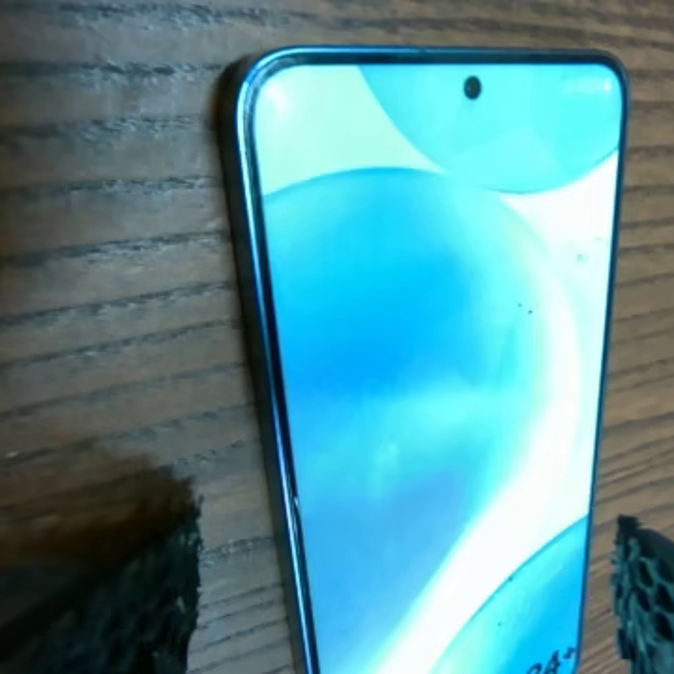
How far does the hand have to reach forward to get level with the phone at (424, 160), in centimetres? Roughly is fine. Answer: That'd be 2 cm.
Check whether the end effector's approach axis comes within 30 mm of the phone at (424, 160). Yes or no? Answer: No
